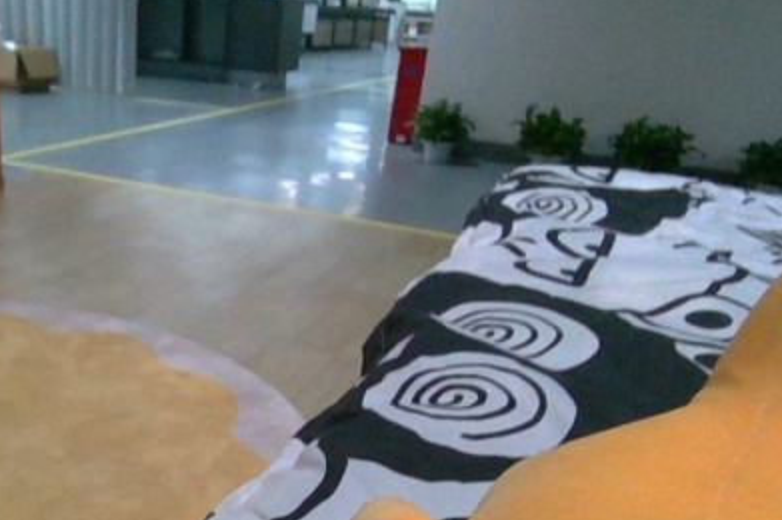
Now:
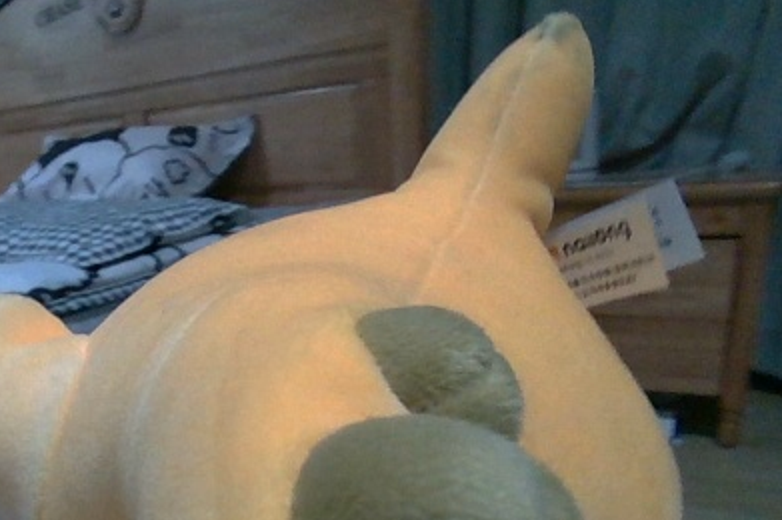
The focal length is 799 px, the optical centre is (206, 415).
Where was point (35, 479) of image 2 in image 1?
moved
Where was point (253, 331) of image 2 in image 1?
moved
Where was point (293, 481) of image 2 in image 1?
moved
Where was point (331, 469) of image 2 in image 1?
moved
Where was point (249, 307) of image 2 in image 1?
moved
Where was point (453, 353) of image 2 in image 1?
moved
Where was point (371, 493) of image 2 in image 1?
moved
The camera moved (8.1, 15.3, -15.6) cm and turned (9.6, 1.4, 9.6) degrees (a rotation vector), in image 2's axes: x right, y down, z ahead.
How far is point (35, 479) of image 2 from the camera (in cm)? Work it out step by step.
Match in image 1: it moved, so can't triangulate
Depth ≈ 13.5 cm
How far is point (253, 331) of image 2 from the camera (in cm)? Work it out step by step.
Match in image 1: it moved, so can't triangulate
Depth ≈ 8.6 cm
